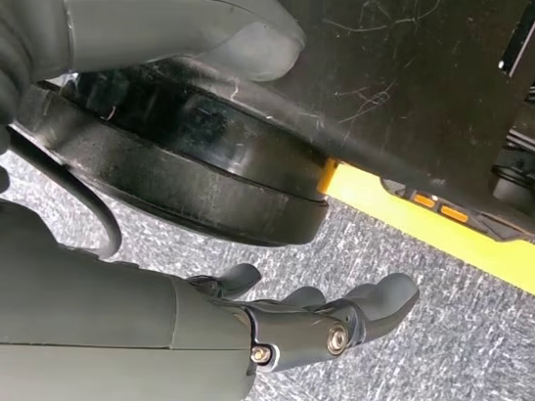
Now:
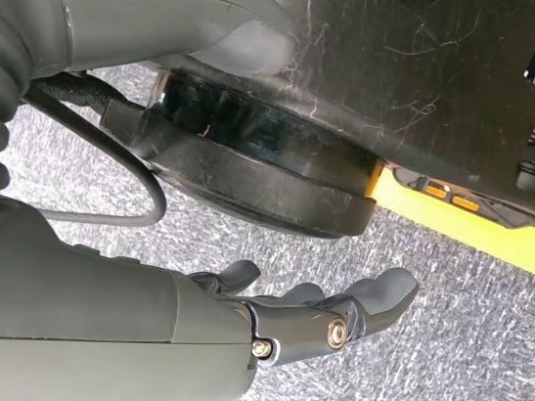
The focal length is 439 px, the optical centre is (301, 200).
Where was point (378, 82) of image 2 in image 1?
[318, 62]
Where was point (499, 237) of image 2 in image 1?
[488, 250]
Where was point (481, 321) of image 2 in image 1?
[467, 337]
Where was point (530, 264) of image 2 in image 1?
[520, 279]
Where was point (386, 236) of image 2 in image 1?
[372, 245]
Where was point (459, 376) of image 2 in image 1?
[442, 394]
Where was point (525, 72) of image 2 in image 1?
[500, 63]
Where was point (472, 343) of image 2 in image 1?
[457, 360]
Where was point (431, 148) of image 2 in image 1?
[386, 143]
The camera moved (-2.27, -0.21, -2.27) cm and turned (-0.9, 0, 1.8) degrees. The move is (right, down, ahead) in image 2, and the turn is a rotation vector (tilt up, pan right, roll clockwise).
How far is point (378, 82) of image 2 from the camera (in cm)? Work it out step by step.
In image 1: (318, 62)
Lens distortion: small
Corrected for the turn = (318, 62) rotated by (0.9, 0, -1.8) degrees = (314, 54)
Shift in x = 314 - 378 = -64 px
Pixels from centre = 314 - 301 = 13 px
Depth = (focal length * move right - pixels from centre * move ahead) / shift = (439 * (-2.27) - 13 * (-2.27)) / (-64) = (-996.53 - (-29.51)) / (-64) = -967.02 / (-64) = 15.1 cm
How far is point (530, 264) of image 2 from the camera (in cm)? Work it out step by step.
In image 1: (520, 279)
Lens distortion: small
Corrected for the turn = (520, 279) rotated by (0.9, 0, -1.8) degrees = (522, 265)
Shift in x = 522 - 530 = -8 px, too small to triangulate
Estimated depth ≈ 51.8 cm
